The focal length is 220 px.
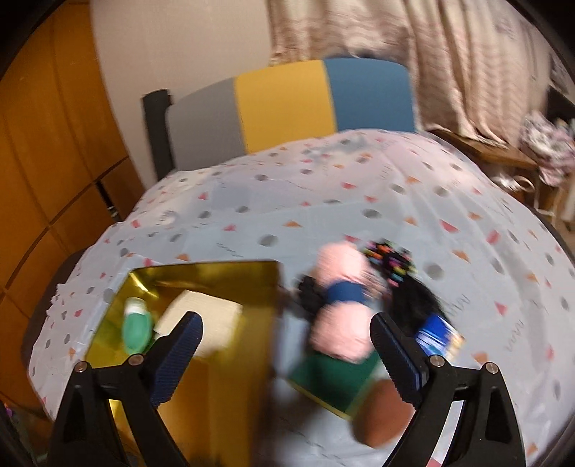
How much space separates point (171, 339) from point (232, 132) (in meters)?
0.94

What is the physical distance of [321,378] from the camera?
179 millimetres

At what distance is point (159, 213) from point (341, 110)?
0.77m

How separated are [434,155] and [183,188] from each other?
0.78 metres

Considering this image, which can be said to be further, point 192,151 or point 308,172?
point 192,151

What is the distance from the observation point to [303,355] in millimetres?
228

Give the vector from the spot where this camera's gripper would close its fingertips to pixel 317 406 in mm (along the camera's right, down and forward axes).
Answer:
(30, 120, 51)

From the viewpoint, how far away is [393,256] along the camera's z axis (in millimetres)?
275

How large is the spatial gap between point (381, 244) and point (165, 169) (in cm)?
113.7

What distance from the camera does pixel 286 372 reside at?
21.5 cm

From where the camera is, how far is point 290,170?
2.083ft

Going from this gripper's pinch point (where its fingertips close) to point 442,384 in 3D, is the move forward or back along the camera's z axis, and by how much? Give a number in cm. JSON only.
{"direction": "back", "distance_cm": 7.8}

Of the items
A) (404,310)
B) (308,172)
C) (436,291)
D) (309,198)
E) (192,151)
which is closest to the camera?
(404,310)

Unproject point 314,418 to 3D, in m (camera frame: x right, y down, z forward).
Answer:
(0.029, 0.165, 0.171)

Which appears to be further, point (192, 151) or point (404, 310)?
point (192, 151)

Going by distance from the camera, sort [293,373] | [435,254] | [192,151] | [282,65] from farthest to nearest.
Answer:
[192,151], [282,65], [435,254], [293,373]

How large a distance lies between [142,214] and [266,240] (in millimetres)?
444

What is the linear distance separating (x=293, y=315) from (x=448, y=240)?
0.29 meters

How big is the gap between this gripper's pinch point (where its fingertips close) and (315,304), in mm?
106

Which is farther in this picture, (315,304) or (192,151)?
(192,151)

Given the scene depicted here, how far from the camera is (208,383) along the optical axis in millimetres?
213

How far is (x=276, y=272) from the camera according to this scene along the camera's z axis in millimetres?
273

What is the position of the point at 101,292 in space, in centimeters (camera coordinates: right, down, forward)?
(-39.2, 8.8, 34.3)

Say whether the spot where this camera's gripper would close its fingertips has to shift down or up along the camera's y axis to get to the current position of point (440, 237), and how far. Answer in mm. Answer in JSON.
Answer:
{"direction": "up", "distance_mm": 60}

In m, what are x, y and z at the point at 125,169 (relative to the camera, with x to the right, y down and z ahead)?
(-1.044, -0.528, 1.087)

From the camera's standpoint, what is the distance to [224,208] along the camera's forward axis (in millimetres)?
545

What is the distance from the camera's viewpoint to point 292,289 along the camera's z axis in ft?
0.99
